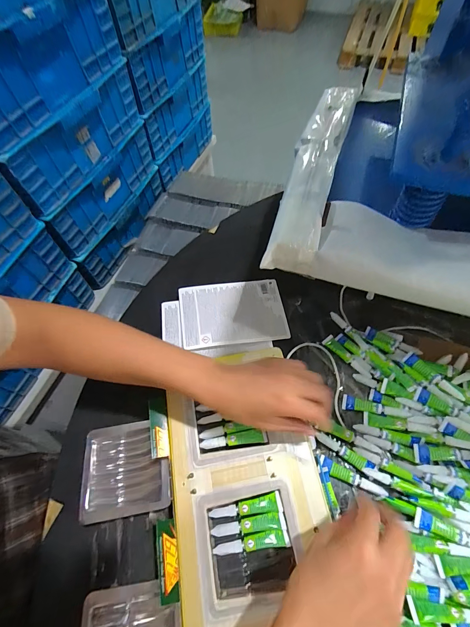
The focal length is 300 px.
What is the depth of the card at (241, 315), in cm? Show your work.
Edges: (180, 320), (283, 309)
Real span ~ 17.0 cm
Span in pixels = sqrt((283 - 180)**2 + (320 - 309)**2) = 104 px
Depth = focal length * real span / span in pixels = 300 * 17.0 / 104 = 49.0 cm
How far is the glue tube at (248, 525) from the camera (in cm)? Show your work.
Edges: (210, 531), (285, 520)
Real span ~ 8.4 cm
Span in pixels = sqrt((285 - 210)**2 + (531 - 520)**2) = 76 px
Depth = focal length * real span / span in pixels = 300 * 8.4 / 76 = 33.2 cm
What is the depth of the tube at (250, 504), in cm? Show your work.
Edges: (208, 513), (281, 501)
Real span ~ 8.4 cm
Span in pixels = sqrt((281 - 208)**2 + (513 - 501)**2) = 74 px
Depth = focal length * real span / span in pixels = 300 * 8.4 / 74 = 34.1 cm
